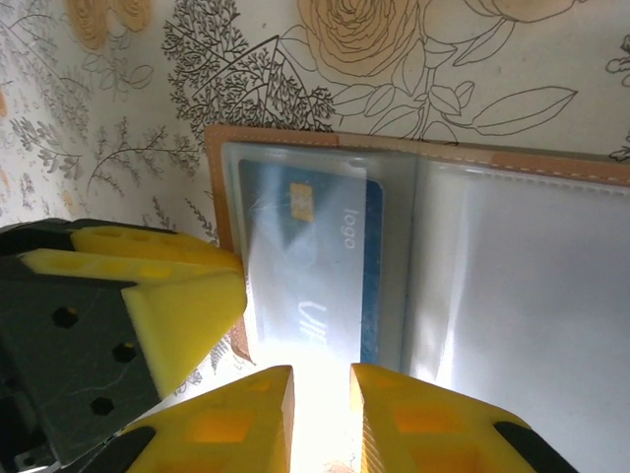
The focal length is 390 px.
Question: Measure the blue credit card near (315, 256) to the point at (189, 72), straight line. Roughly is fine.
Answer: ~9 centimetres

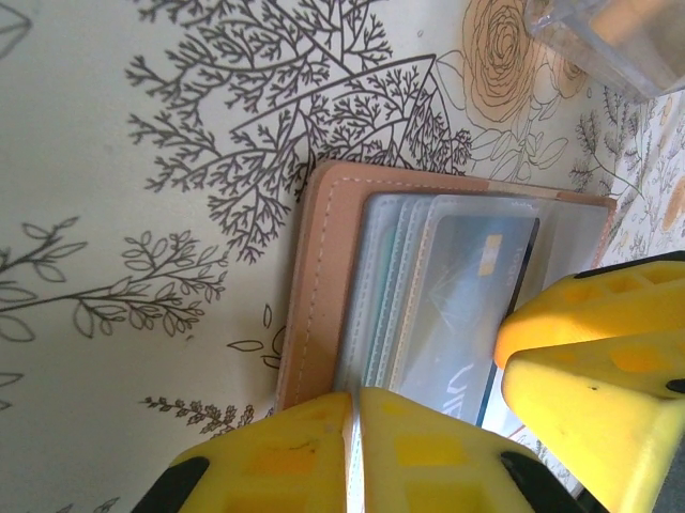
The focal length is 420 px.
Question: Measure the point at (197, 126) to the dark blue credit card near (472, 305), straight line. Roughly is fine.
Answer: ~9 centimetres

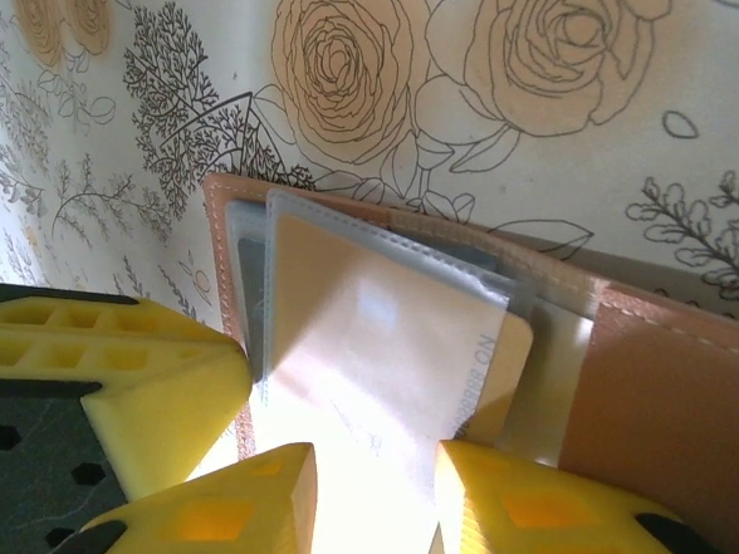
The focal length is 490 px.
Question: Measure the point at (244, 9) to the tan card near (382, 354), straight line. Roughly is fine.
Answer: ~8 centimetres

